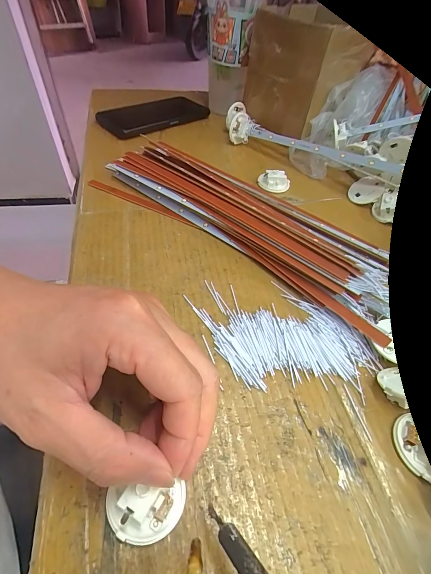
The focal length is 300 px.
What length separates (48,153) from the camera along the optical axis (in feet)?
4.46

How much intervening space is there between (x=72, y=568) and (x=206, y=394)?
0.317 ft

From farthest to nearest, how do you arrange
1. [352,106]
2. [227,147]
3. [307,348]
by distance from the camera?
1. [227,147]
2. [352,106]
3. [307,348]

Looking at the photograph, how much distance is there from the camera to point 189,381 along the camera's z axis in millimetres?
136

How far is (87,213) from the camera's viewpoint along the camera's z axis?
306 millimetres

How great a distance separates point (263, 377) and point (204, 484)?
7.2 cm

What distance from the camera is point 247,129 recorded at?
405mm

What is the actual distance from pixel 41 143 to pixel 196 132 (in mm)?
1220

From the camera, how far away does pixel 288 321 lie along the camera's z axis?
0.757 feet

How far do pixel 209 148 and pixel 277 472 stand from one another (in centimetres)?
41.5

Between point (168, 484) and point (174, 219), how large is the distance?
234 mm

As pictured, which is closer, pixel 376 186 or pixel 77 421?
pixel 77 421

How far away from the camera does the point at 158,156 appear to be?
34.3 cm

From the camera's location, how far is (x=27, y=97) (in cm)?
121.4

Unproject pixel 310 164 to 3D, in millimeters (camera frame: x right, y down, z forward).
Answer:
(124, -159, 391)

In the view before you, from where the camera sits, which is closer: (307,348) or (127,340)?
(127,340)

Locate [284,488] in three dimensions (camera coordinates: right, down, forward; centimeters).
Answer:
(3.8, 11.1, 16.6)

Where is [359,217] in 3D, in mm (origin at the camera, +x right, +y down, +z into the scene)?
(169, -81, 353)

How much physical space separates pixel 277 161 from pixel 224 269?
0.23 m

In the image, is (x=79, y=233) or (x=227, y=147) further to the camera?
(x=227, y=147)

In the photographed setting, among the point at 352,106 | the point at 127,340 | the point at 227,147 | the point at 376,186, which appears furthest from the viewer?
the point at 227,147

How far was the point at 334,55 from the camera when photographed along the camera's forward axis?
13.61 inches

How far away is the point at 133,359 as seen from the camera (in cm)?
12.7
